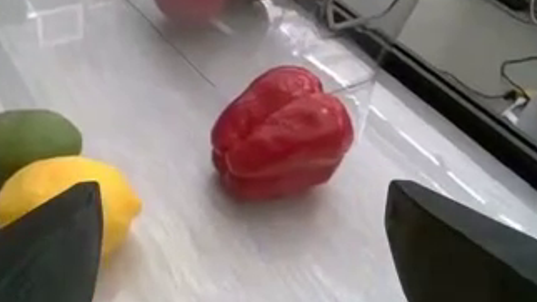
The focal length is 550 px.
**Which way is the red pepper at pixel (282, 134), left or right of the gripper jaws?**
The lateral correction needed for the red pepper at pixel (282, 134) is to the right.

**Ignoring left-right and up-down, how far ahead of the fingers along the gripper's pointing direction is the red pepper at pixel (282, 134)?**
The red pepper at pixel (282, 134) lies ahead of the gripper tips, along the gripper axis, by 7.0 in.

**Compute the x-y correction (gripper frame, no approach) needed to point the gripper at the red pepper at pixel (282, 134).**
To line the gripper up with the red pepper at pixel (282, 134) in its own frame, it should move 1.5 in right and 2.2 in down.

